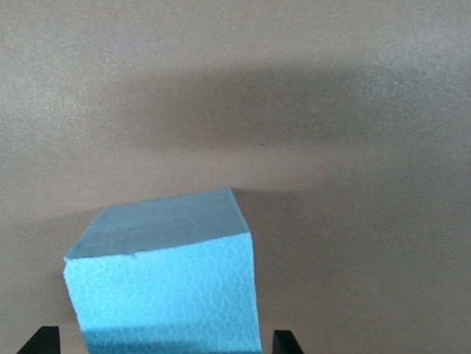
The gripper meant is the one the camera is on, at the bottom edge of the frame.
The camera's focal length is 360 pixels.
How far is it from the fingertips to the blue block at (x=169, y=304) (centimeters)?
6.7 centimeters.

